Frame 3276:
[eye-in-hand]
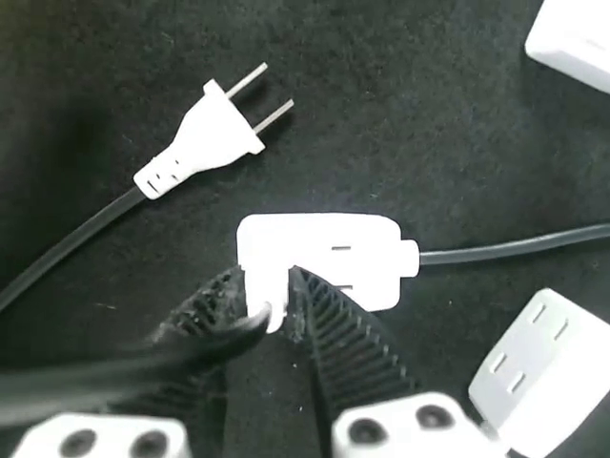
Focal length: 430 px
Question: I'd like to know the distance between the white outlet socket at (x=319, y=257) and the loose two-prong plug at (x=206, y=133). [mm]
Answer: 51 millimetres

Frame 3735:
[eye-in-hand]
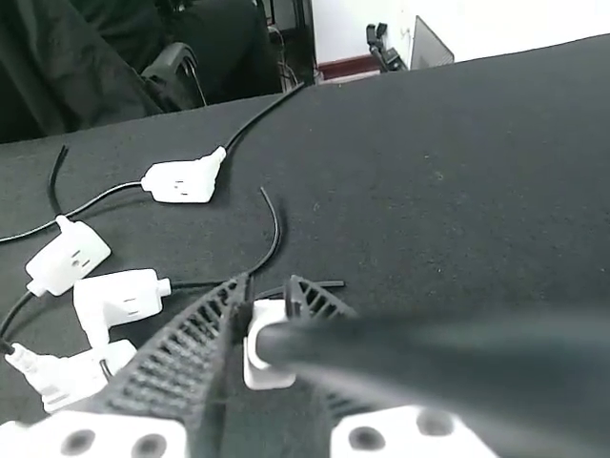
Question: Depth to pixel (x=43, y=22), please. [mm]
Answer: 454 millimetres

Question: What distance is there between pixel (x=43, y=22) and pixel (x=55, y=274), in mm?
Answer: 310 millimetres

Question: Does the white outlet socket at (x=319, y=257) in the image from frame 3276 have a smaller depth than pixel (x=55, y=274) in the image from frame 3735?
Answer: yes

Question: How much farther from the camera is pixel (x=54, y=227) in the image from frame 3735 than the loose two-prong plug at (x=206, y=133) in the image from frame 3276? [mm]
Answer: 227 millimetres

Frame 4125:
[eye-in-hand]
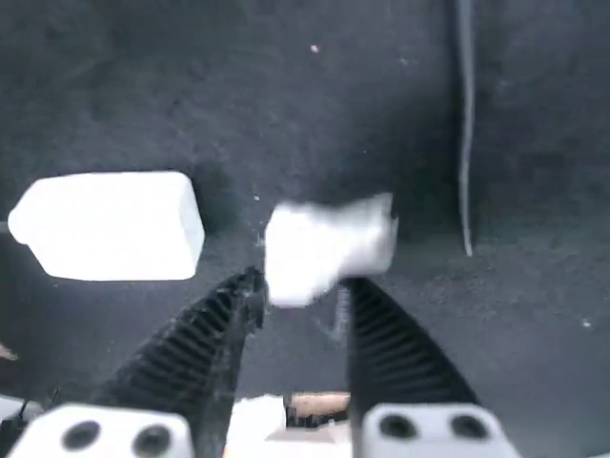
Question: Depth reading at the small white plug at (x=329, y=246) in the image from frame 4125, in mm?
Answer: 130 millimetres

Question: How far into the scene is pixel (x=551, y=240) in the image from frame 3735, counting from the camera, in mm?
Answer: 267 millimetres

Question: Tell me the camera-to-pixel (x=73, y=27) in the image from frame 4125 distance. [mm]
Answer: 105 millimetres

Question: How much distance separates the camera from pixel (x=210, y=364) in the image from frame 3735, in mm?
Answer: 91 millimetres

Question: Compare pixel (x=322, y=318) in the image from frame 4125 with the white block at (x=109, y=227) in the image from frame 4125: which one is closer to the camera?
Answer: the white block at (x=109, y=227) in the image from frame 4125

